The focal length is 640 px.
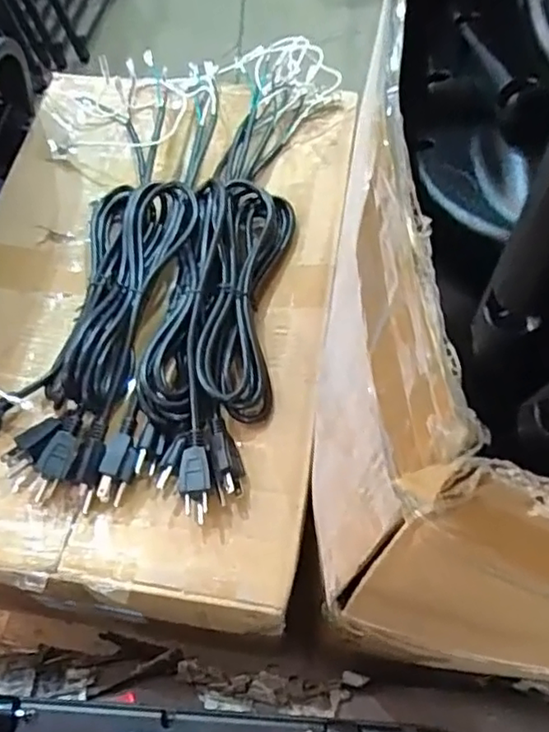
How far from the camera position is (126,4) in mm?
2374

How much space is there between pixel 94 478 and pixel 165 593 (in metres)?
0.10

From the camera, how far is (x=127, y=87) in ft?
2.33

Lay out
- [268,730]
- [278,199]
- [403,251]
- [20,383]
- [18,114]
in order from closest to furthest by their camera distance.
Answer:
[403,251]
[268,730]
[20,383]
[278,199]
[18,114]

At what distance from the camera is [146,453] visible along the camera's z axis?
484 mm

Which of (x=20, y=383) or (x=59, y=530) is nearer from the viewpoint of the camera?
(x=59, y=530)

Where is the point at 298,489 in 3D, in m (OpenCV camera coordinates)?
(0.017, 0.093, 0.471)

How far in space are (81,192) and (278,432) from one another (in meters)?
0.33

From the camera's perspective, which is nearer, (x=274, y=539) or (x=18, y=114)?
(x=274, y=539)

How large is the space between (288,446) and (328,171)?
1.005 ft

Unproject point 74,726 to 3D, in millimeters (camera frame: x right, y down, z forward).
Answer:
(-136, 245, 408)

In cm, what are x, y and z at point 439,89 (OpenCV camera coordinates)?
(7.1, -12.0, 29.0)

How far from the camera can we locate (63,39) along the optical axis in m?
2.28

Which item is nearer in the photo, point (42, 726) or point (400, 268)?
point (400, 268)

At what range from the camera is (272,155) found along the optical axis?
66.1 centimetres

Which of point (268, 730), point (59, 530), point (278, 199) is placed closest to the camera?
point (268, 730)

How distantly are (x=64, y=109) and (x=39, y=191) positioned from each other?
112 millimetres

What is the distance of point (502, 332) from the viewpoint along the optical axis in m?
0.18

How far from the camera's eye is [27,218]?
638 millimetres

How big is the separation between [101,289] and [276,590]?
0.29 m

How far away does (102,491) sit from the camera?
465 mm

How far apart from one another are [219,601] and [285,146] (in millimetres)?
457

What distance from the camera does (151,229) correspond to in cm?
61.4
